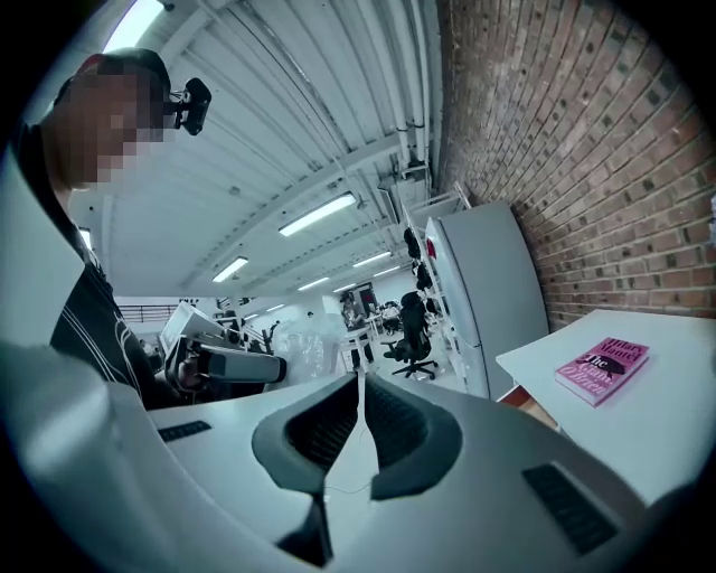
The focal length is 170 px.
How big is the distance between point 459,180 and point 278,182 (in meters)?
2.290

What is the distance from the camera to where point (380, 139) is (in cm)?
172.2

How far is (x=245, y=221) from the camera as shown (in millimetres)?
2429

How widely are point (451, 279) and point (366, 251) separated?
10.937 feet

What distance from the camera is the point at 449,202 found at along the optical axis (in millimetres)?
1573

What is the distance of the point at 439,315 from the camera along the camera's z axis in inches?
96.60

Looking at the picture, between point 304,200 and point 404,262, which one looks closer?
point 304,200

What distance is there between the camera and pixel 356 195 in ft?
7.677

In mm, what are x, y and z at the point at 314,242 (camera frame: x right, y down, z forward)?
(-1108, -1120, 3944)

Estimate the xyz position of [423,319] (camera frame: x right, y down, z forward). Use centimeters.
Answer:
(88.0, 43.6, 226.8)

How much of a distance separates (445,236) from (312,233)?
3.101m

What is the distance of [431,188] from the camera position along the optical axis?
2.394 metres

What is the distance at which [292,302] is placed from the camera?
15.346 ft

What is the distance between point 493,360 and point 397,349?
1393 mm

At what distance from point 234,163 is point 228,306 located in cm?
430.9

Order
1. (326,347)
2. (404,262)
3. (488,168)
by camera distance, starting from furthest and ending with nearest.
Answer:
(404,262) → (488,168) → (326,347)

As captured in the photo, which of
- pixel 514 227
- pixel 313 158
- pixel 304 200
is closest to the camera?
pixel 514 227

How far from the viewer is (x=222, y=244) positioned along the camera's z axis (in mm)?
2687

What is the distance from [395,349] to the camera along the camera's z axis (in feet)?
7.166

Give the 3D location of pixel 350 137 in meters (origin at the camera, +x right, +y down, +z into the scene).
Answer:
(-0.118, -1.802, 1.614)

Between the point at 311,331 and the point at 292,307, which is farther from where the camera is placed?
the point at 292,307

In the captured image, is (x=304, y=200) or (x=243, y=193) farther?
(x=304, y=200)

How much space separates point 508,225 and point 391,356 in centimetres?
201.7
